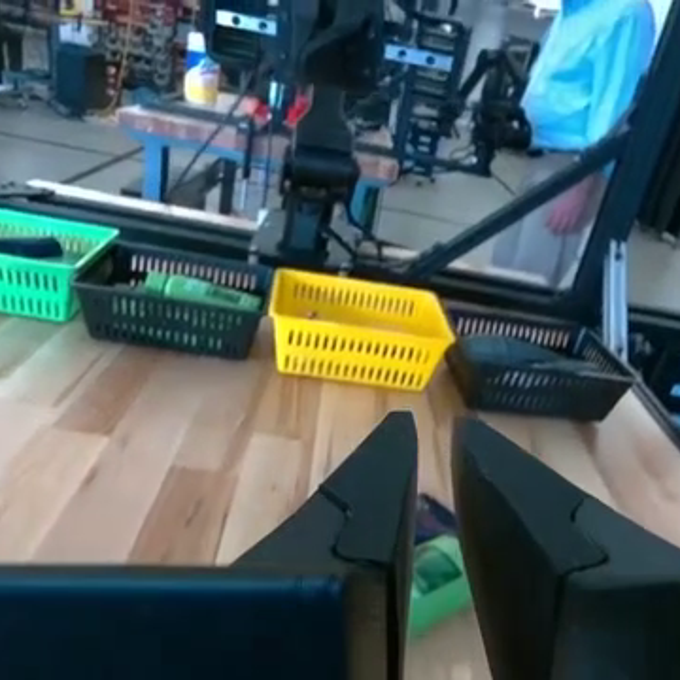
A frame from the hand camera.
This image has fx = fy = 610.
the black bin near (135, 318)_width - 146 mm.
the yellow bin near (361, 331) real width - 144 mm.
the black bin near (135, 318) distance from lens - 491 mm.
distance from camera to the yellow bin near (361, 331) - 494 mm.
